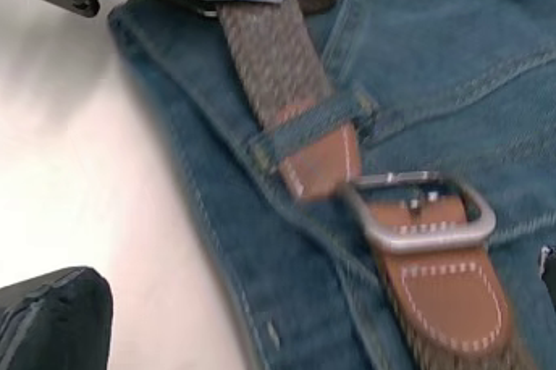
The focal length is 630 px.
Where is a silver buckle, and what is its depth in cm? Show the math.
Location: (456, 236)
Edges: (357, 215), (489, 208)
Apparent size = √((489 − 357)² + (215 − 208)²) = 132 px
Actual size ≈ 3.9 cm
Depth = focal length × actual size / apparent size = 630 × 3.9 / 132 = 18.6 cm
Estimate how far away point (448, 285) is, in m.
0.165
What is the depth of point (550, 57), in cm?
24.6
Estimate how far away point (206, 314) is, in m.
0.193
